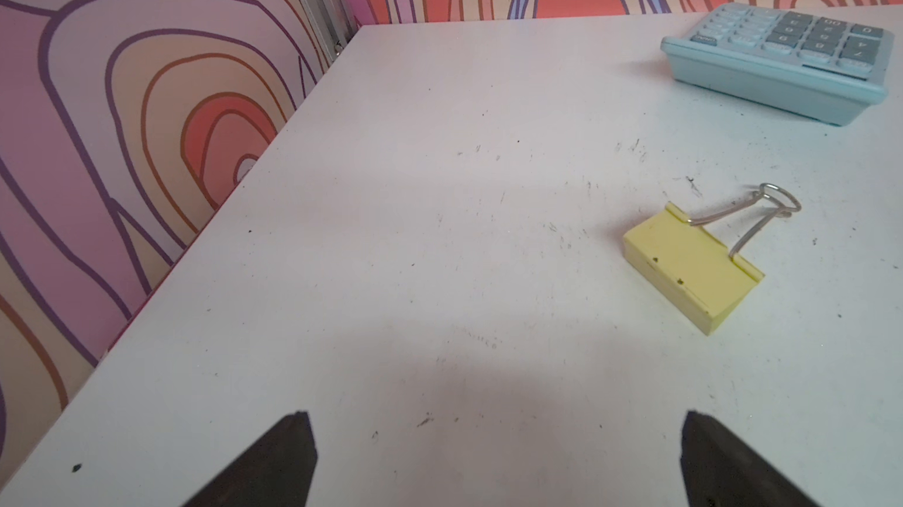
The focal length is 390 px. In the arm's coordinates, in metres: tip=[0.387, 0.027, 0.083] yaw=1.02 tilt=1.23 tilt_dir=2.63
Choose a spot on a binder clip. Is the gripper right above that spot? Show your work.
Binder clip: at (699, 274)
Spot straight below the gripper: (515, 501)
Error right in the image ~ 0.085 m
Error up in the image ~ 0.071 m
Image right, in the arm's axes = (cos(yaw), sin(yaw)) = (cos(1.02), sin(1.02)) = (0.523, 0.852)
Image up, in the arm's axes = (-sin(yaw), cos(yaw)) = (-0.852, 0.523)
Move = error right * image right + error up * image up = 0.085 * (0.523, 0.852) + 0.071 * (-0.852, 0.523) = (-0.016, 0.110) m
Target = tip + move = (0.387, 0.027) + (-0.016, 0.110) = (0.371, 0.137) m
Length of the move = sqrt((-0.016)**2 + 0.110**2) = 0.111 m
Lined up (within 0.02 m)? 0.111 >= 0.02, so no
